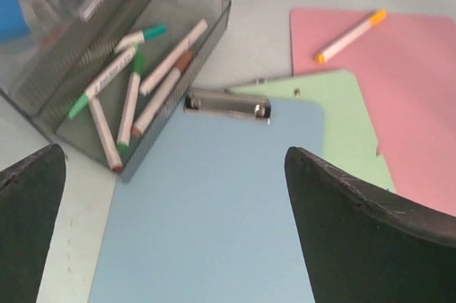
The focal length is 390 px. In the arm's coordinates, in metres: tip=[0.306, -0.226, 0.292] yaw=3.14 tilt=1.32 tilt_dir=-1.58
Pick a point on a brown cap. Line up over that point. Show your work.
Brown cap: at (183, 62)
Spot straight below the gripper: (177, 237)
Offset right in the picture ≈ 0.010 m
Offset up in the picture ≈ 0.199 m
Picture right, in the arm's axes = (cos(yaw), sin(yaw)) = (cos(3.14), sin(3.14)) = (-1.000, 0.002)
Picture up, in the arm's axes = (-sin(yaw), cos(yaw)) = (-0.002, -1.000)
Move = offset right * picture right + offset up * picture up = 0.010 * (-1.000, 0.002) + 0.199 * (-0.002, -1.000) = (-0.010, -0.199) m
New position = tip + move = (0.306, -0.226) + (-0.010, -0.199) = (0.296, -0.425) m
Distance to move = sqrt((-0.010)^2 + (-0.199)^2) = 0.199 m
Lined up to begin with (within 0.02 m)? 0.199 >= 0.02, so no
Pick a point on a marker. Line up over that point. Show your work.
Marker: at (346, 39)
Spot straight below the gripper: (177, 237)
Offset right in the picture ≈ 0.217 m
Offset up in the picture ≈ 0.235 m
Picture right, in the arm's axes = (cos(yaw), sin(yaw)) = (cos(3.14), sin(3.14)) = (-1.000, 0.002)
Picture up, in the arm's axes = (-sin(yaw), cos(yaw)) = (-0.002, -1.000)
Move = offset right * picture right + offset up * picture up = 0.217 * (-1.000, 0.002) + 0.235 * (-0.002, -1.000) = (-0.217, -0.235) m
New position = tip + move = (0.306, -0.226) + (-0.217, -0.235) = (0.089, -0.461) m
Distance to move = sqrt((-0.217)^2 + (-0.235)^2) = 0.320 m
Lined up to begin with (within 0.02 m)? 0.320 >= 0.02, so no
